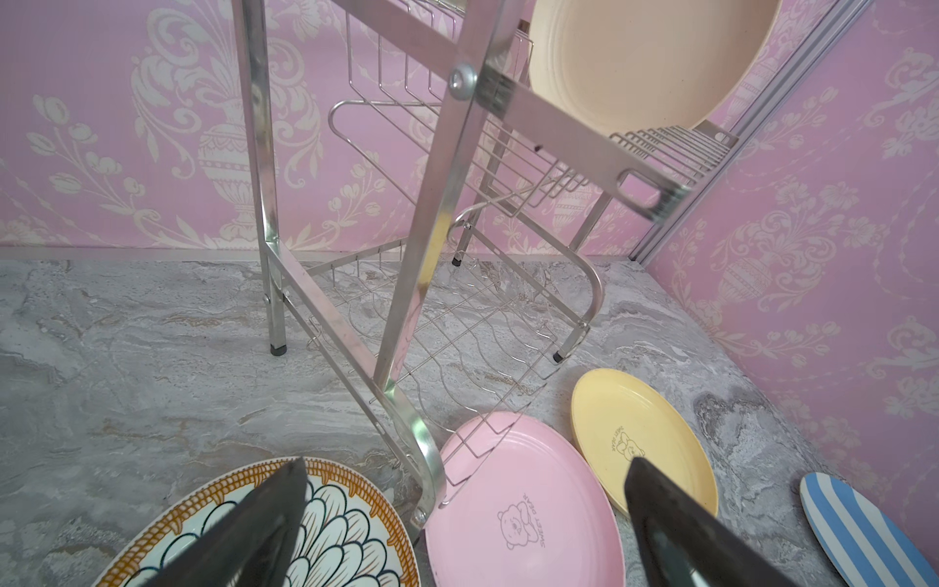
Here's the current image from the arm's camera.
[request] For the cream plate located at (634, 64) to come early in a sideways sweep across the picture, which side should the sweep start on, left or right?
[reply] right
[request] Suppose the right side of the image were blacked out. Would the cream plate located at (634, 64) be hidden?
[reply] yes
